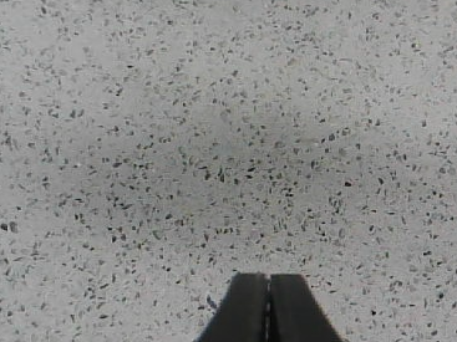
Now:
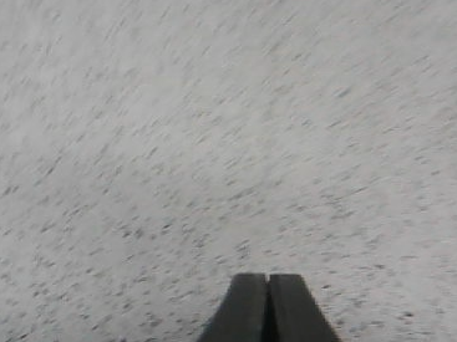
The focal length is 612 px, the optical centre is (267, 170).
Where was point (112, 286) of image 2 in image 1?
[192, 237]
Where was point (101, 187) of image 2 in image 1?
[176, 116]
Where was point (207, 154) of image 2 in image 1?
[296, 82]
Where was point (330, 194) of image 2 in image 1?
[436, 142]
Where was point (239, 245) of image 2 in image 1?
[330, 198]
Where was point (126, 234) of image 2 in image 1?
[205, 176]
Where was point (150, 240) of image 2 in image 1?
[231, 186]
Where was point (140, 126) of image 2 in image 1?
[219, 39]
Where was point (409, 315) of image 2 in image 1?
out of view
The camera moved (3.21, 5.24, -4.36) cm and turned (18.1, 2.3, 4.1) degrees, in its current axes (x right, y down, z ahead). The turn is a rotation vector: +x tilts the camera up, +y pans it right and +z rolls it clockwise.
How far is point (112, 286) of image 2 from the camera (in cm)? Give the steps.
Same point in image 1: (192, 237)
Lens distortion: small
Without the rotation = (192, 237) rotated by (-18.1, -2.3, -4.1) degrees = (171, 455)
Disparity in y = 455 - 286 = 169 px
Pixels from centre = 455 - 170 = 285 px
Depth = (focal length * move down - pixels from centre * move ahead) / disparity = (612 * 5.24 - 285 * (-4.36)) / 169 = (3206.88 - (-1242.6)) / 169 = 4449.48 / 169 = 26.3 cm
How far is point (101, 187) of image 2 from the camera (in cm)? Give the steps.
Same point in image 1: (176, 116)
Lens distortion: small
Without the rotation = (176, 116) rotated by (-18.1, -2.3, -4.1) degrees = (151, 320)
Disparity in y = 320 - 187 = 133 px
Pixels from centre = 320 - 170 = 150 px
Depth = (focal length * move down - pixels from centre * move ahead) / disparity = (612 * 5.24 - 150 * (-4.36)) / 133 = (3206.88 - (-654)) / 133 = 3860.88 / 133 = 29.0 cm
